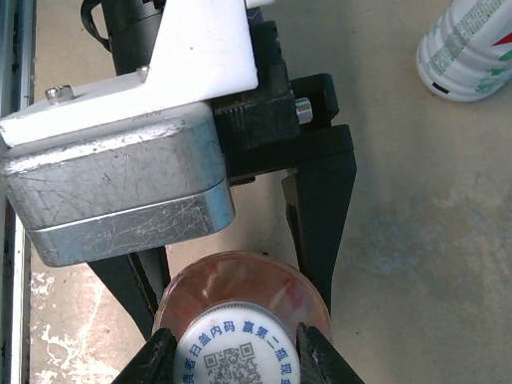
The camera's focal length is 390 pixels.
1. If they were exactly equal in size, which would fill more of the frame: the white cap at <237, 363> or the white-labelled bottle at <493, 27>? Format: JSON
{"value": "the white cap"}
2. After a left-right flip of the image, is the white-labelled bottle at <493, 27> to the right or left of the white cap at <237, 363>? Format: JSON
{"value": "left"}
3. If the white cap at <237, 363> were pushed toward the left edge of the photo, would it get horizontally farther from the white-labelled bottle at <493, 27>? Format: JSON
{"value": "yes"}
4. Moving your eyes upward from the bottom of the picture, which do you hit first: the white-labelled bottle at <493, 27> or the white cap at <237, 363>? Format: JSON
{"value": "the white cap"}
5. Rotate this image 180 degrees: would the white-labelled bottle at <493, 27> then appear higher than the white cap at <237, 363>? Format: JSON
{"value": "no"}
